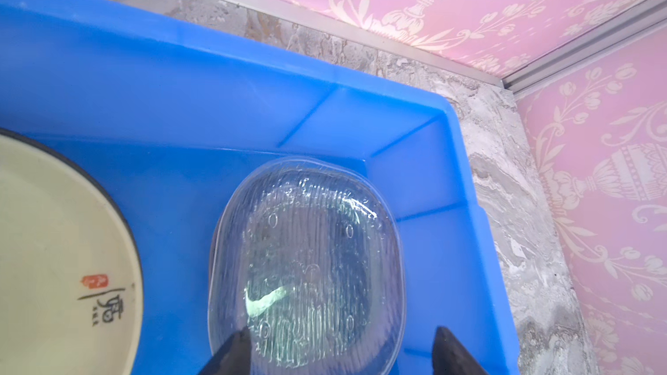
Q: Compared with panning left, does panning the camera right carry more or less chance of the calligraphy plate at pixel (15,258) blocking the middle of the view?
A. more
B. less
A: B
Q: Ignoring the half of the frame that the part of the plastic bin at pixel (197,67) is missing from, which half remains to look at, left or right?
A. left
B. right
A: A
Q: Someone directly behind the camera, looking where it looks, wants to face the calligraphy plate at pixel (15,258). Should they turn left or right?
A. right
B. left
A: B
